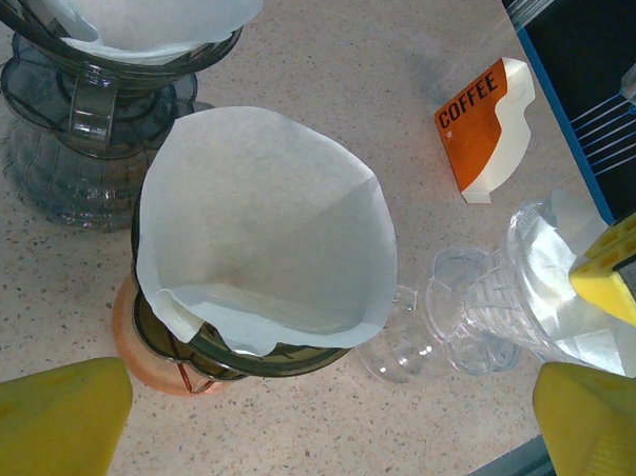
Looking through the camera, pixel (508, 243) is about 224 mm away.
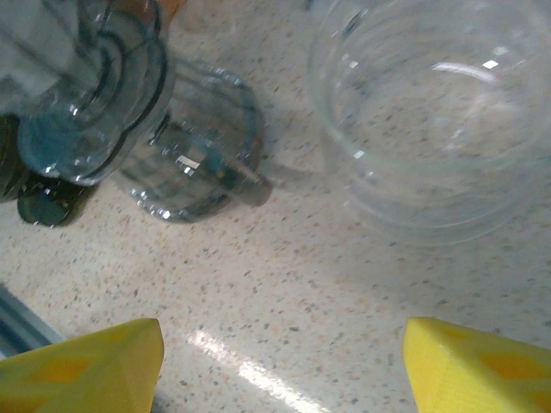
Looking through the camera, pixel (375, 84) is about 205 mm away.
